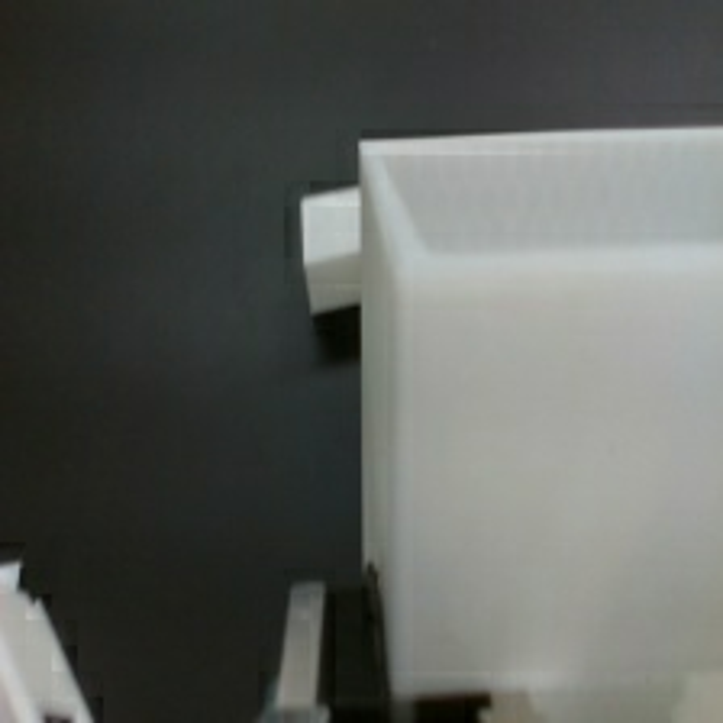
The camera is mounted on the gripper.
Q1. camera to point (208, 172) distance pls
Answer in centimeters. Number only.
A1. 29.2

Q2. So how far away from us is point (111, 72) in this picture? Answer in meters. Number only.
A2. 0.311

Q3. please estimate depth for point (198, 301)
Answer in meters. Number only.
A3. 0.274

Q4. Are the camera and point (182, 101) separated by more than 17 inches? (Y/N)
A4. N

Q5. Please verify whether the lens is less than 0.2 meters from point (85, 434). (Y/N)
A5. N

